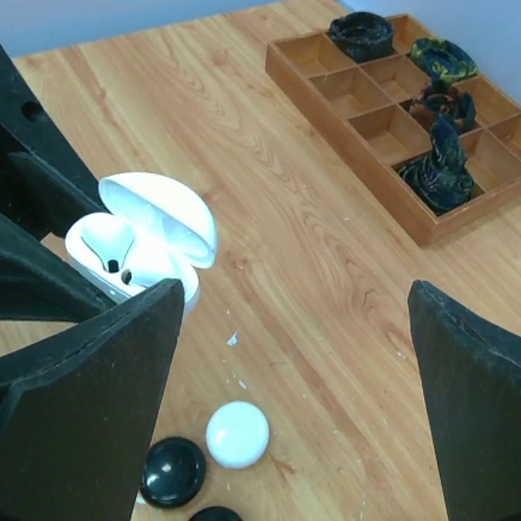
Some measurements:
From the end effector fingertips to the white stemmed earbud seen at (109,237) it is 0.064 metres.
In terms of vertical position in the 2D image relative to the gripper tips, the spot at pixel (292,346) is further down.
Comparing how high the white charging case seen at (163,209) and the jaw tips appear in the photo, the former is higher.
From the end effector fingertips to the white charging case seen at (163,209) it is 0.051 metres.
